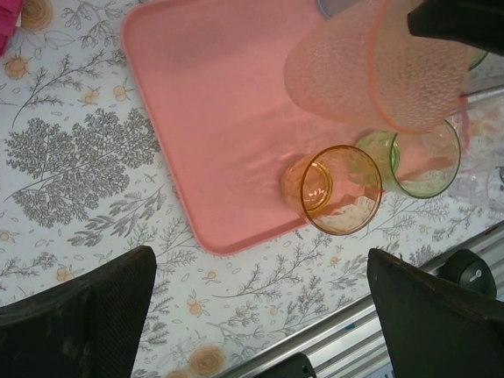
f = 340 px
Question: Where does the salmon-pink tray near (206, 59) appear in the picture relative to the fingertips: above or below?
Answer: Above

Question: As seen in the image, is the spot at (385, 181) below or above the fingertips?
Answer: Above

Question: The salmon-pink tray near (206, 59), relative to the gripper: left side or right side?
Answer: Left

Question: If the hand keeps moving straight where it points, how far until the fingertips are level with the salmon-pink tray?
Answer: 0.273 metres

